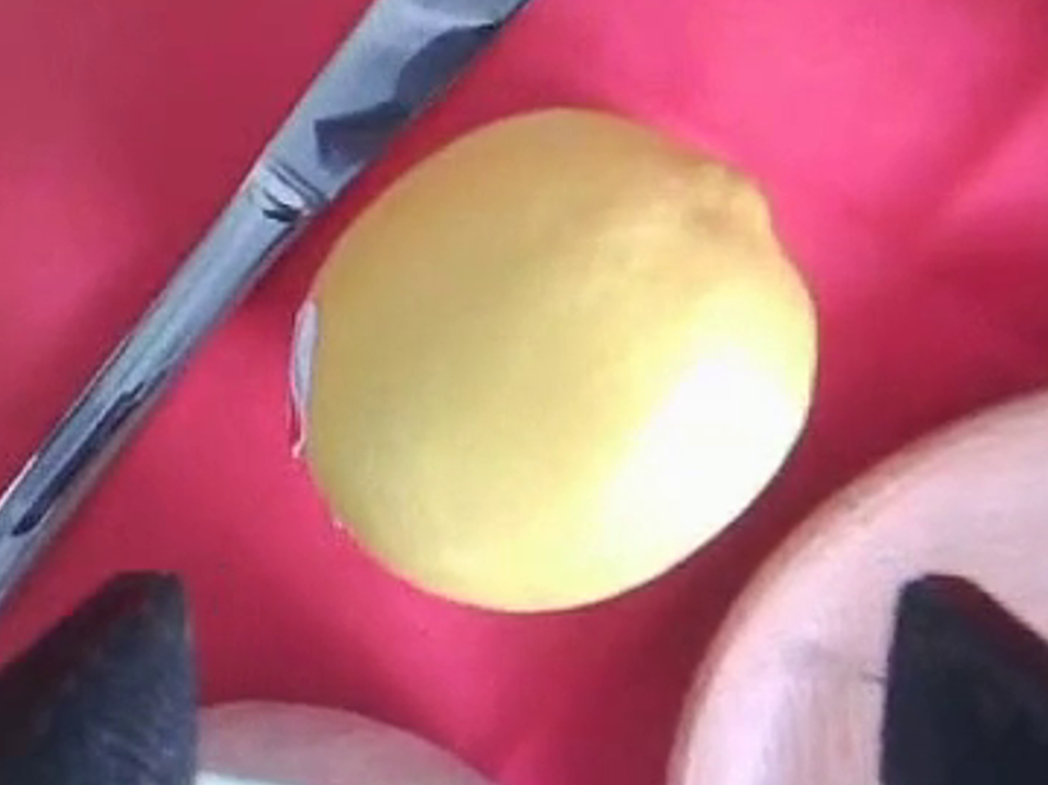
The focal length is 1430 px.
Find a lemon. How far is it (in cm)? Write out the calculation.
Location: (556, 342)
Endpoints: (316, 478), (780, 245)
Span in the image = √((780 − 316)² + (478 − 245)²) = 519 px
Actual span ≈ 5.9 cm
Depth = focal length × actual span ÷ span in the image = 1430 × 5.9 ÷ 519 = 16.3 cm
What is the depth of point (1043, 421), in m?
0.183
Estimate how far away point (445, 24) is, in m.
0.190
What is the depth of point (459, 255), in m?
0.158
